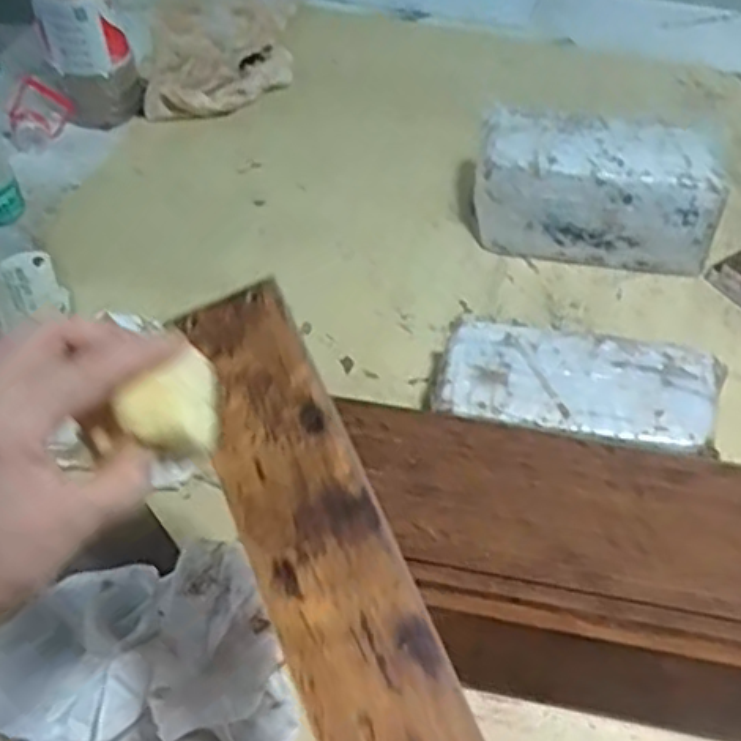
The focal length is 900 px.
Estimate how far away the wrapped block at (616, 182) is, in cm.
82.5
